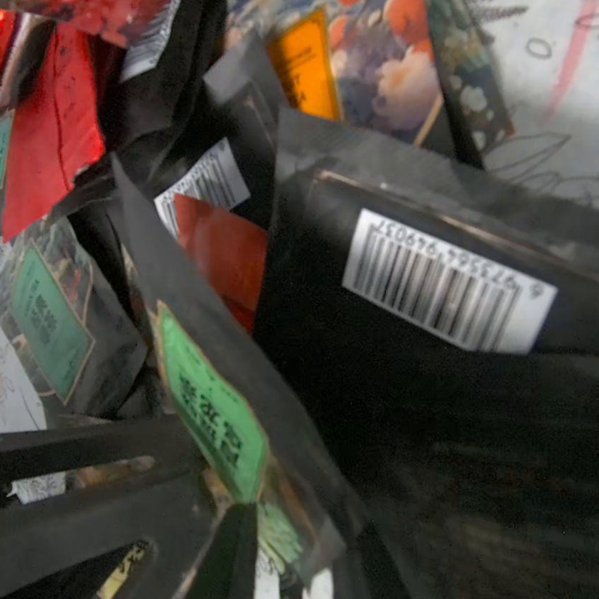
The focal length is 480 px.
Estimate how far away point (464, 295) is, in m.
0.089
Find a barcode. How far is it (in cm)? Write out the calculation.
Position in the image: (443, 285)
Edge pixels: (349, 252), (541, 330)
Apparent span = √((541 - 349)² + (330 - 252)²) = 207 px
Physical span ≈ 3.8 cm
Depth = focal length · physical span / apparent span = 480 · 3.8 / 207 = 8.8 cm
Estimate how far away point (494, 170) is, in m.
0.105
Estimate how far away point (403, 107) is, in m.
0.100
